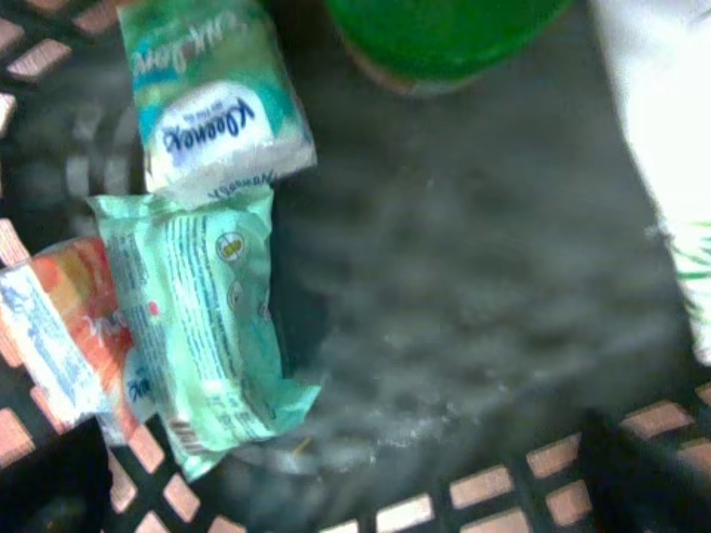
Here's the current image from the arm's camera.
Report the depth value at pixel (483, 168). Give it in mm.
195

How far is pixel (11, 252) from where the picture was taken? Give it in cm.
19.1

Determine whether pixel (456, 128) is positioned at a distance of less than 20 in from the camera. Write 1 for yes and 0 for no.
1

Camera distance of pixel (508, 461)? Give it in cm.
20.8

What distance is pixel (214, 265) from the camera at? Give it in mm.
171

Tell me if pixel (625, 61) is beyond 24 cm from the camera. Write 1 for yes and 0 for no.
0

